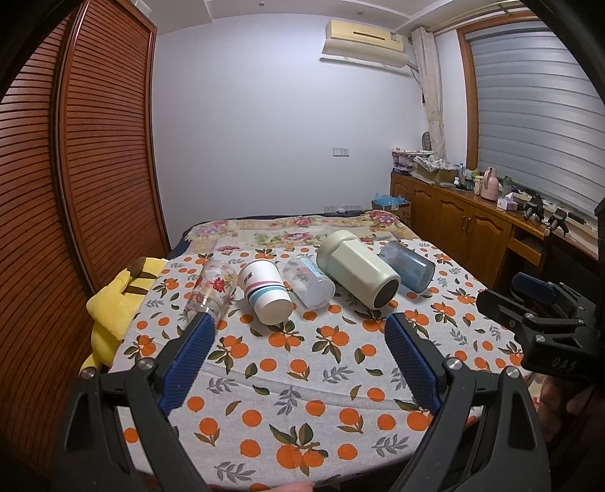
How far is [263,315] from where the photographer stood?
30.3cm

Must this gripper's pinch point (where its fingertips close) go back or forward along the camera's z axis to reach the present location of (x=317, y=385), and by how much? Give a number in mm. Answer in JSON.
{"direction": "forward", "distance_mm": 101}

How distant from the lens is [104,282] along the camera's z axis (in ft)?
2.055

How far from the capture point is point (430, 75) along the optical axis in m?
1.522

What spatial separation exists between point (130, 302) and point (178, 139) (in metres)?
1.955

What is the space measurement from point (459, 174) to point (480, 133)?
19.38 inches

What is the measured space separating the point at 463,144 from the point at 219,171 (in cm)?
234.8

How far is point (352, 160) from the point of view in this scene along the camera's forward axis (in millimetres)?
2212

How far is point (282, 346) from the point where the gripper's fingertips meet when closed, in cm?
18.2

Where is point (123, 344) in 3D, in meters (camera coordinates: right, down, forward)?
(-0.266, 0.139, 0.252)

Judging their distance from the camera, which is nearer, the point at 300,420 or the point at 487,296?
the point at 487,296

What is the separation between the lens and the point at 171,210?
2117 millimetres

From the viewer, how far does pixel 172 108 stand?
1.668 m

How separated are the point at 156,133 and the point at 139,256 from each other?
1560 mm

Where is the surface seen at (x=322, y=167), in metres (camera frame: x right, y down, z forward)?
(0.218, -0.834, 2.204)

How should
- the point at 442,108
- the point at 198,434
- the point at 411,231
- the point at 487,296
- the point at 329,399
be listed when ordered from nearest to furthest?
the point at 487,296, the point at 198,434, the point at 329,399, the point at 411,231, the point at 442,108

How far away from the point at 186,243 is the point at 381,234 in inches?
44.37

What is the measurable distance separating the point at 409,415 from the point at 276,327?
0.215m

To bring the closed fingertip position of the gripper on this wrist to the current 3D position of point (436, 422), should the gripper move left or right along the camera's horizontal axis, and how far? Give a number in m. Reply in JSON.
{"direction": "right", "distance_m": 0.039}

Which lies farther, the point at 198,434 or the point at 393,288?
the point at 393,288

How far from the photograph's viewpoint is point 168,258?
103.5 cm

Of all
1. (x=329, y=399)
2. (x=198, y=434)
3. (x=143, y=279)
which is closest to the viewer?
(x=198, y=434)

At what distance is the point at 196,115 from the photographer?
1.758 m

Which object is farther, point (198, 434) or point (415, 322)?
point (415, 322)

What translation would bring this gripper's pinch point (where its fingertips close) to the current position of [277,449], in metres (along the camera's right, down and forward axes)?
(-0.021, 0.152, 0.030)

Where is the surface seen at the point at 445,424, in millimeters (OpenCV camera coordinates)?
(41, 49, 41)

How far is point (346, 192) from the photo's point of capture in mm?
2349
